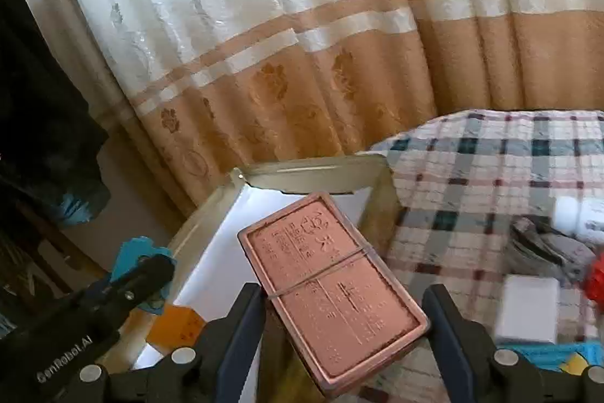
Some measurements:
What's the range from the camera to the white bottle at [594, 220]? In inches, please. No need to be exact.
around 7 in

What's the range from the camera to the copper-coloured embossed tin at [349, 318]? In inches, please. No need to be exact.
around 4 in

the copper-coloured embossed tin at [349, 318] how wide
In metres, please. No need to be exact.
around 0.04 m

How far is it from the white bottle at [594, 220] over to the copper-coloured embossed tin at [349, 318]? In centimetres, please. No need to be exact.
around 20 cm

